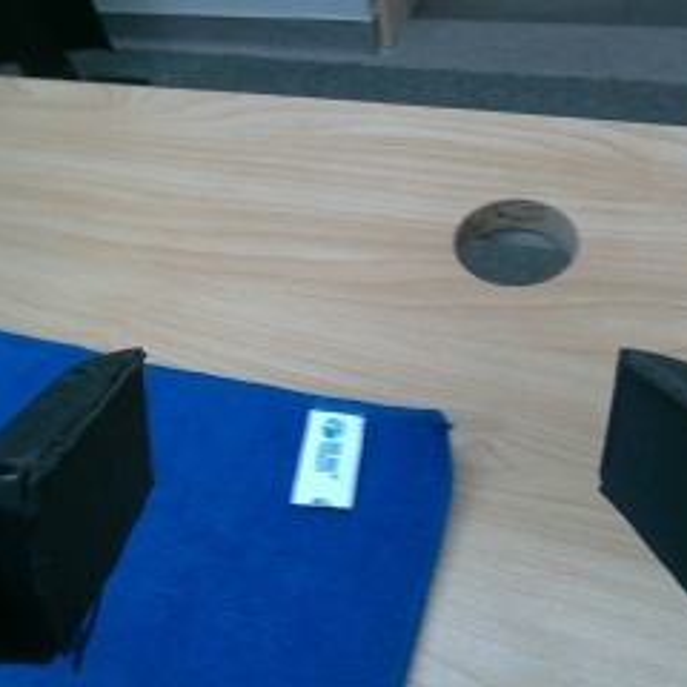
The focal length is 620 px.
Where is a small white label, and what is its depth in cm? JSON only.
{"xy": [333, 445], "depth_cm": 21.7}
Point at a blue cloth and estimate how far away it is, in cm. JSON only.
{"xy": [270, 591], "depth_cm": 19.2}
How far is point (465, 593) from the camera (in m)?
0.183
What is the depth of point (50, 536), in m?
0.066
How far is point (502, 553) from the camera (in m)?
0.188
